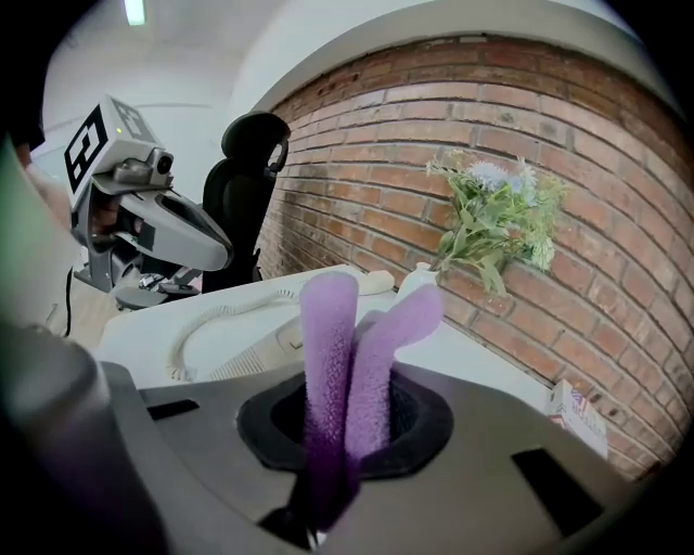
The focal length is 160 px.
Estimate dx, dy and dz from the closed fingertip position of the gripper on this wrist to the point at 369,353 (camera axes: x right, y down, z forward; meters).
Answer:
(0.015, -0.020, -0.040)

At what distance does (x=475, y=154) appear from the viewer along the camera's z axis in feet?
0.74

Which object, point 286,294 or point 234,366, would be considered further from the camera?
point 286,294

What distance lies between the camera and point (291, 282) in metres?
0.36

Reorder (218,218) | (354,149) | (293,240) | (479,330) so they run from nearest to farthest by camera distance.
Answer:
1. (479,330)
2. (218,218)
3. (354,149)
4. (293,240)

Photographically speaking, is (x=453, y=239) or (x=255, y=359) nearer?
(x=255, y=359)

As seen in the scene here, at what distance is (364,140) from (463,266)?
41.8 centimetres

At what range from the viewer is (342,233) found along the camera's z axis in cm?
51.5

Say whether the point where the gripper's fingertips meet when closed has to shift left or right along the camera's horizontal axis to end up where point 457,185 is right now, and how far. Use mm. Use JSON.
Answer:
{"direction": "right", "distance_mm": 150}

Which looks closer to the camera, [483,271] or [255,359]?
[255,359]

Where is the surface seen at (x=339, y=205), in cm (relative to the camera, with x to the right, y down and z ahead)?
(-3.1, -22.9, 49.6)

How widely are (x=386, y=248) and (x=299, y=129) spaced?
68.5cm

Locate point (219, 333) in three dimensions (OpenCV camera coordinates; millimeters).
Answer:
(-196, 84, 201)

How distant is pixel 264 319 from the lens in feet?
0.81

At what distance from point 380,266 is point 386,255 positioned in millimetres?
36

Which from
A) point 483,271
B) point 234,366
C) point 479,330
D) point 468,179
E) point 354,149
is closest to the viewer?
point 234,366

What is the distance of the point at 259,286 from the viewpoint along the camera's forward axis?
0.32m

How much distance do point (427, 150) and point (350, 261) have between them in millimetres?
364

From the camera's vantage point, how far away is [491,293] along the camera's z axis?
264mm

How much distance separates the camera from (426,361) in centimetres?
23.6

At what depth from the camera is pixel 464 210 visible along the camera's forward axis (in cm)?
17.3

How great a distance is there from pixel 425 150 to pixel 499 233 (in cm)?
26.7

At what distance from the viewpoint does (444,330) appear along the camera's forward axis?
31.5 centimetres

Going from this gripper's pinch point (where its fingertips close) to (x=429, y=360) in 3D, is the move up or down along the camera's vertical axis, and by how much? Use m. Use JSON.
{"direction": "down", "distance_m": 0.085}

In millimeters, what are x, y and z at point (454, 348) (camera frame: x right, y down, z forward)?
(203, 138, 270)

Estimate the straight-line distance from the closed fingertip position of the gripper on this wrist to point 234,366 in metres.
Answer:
0.11

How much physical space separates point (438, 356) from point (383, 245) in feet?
0.94
